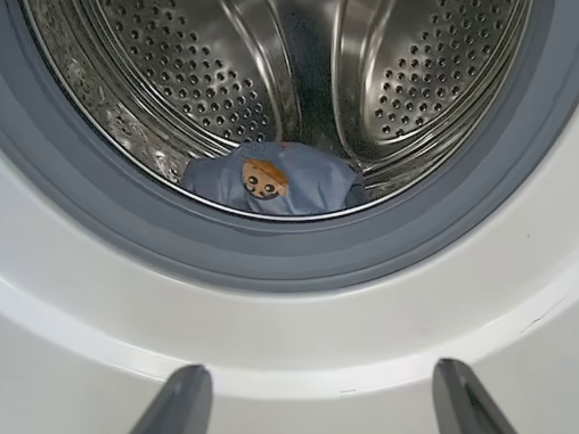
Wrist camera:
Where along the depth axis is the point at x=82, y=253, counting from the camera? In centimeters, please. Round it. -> 35
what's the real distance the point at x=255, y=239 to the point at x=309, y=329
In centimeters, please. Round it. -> 7
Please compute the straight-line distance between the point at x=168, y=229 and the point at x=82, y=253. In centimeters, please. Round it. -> 5
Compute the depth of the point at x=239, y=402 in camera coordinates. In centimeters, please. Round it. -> 38
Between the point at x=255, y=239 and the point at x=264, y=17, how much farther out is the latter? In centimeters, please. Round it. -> 23
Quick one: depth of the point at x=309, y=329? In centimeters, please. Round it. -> 37
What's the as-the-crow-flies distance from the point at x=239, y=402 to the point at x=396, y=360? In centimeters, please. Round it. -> 11
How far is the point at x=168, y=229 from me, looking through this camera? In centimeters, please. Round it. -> 35
